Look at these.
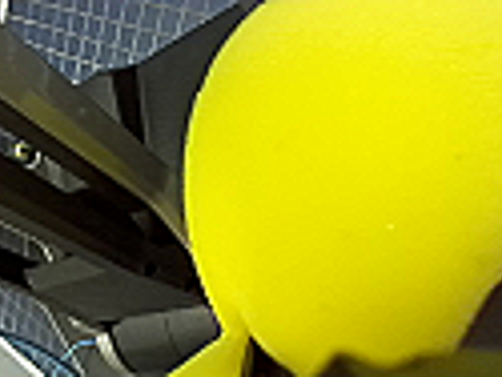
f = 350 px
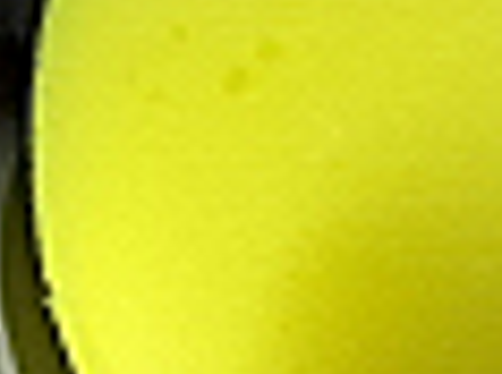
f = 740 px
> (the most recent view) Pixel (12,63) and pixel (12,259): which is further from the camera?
pixel (12,63)
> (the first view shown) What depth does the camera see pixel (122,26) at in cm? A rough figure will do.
79
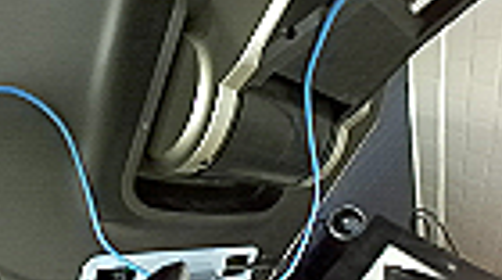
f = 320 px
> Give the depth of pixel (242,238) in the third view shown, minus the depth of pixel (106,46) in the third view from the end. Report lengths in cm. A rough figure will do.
-41
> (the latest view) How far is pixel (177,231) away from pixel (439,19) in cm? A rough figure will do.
30
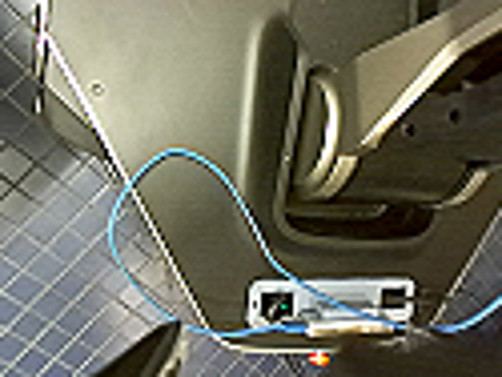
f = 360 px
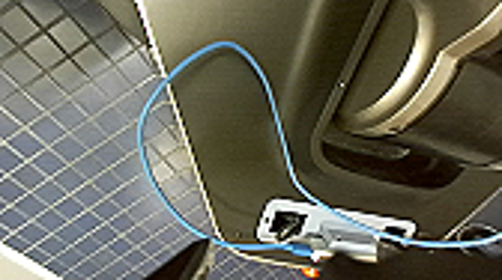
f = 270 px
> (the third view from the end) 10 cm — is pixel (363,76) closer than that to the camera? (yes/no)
no
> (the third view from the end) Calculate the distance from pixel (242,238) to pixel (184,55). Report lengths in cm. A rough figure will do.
25
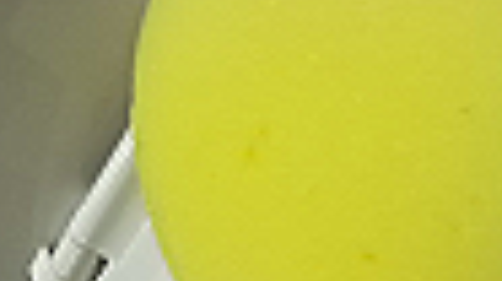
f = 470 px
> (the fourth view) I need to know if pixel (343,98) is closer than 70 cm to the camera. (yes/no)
yes
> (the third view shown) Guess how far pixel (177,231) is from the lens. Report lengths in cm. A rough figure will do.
34
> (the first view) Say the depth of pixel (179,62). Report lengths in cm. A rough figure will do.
47
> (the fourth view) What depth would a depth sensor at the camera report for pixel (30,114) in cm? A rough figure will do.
59
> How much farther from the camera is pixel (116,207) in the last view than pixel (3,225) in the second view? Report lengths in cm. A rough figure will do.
9
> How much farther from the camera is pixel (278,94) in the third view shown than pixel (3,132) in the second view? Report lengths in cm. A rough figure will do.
11
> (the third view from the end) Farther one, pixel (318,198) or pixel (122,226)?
pixel (122,226)
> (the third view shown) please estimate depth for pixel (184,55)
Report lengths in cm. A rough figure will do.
25
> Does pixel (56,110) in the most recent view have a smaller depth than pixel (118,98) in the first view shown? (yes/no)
yes
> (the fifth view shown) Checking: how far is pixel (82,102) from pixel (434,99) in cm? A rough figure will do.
58
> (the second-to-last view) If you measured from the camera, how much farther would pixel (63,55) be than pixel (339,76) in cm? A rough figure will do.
27
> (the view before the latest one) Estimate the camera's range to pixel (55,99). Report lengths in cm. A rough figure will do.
52
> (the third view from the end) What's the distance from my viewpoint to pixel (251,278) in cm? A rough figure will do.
38
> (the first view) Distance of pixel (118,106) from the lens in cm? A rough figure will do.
45
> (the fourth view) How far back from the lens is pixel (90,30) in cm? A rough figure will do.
31
